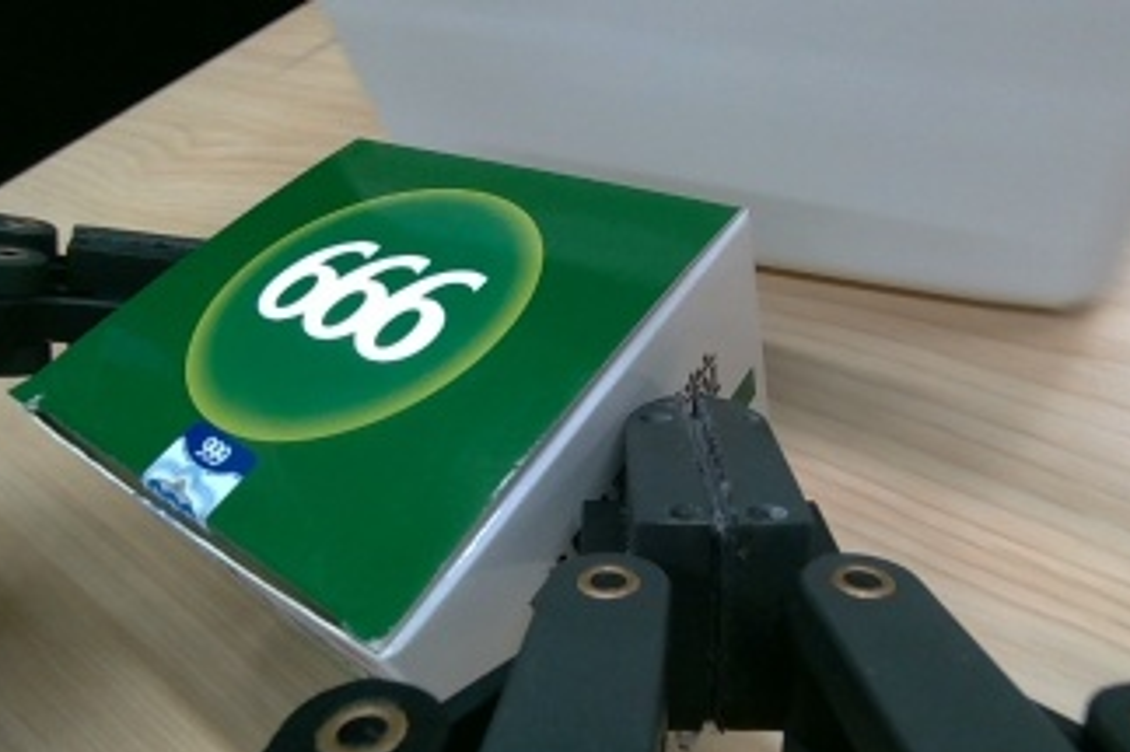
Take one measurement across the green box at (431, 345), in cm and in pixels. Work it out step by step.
Physical size ≈ 7.7 cm
Opposite edges: (225, 561), (588, 182)
Apparent size = √((588 − 225)² + (561 − 182)²) = 525 px
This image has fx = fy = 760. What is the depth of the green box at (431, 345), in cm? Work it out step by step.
Distance from the camera = focal length × physical size ÷ apparent size = 760 × 7.7 ÷ 525 = 11.1 cm
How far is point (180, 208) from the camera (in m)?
0.319
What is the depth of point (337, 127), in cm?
34.1
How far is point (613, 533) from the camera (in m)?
0.089
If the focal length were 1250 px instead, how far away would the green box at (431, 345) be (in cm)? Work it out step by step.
Distance from the camera = focal length × physical size ÷ apparent size = 1250 × 7.7 ÷ 525 = 18.3 cm
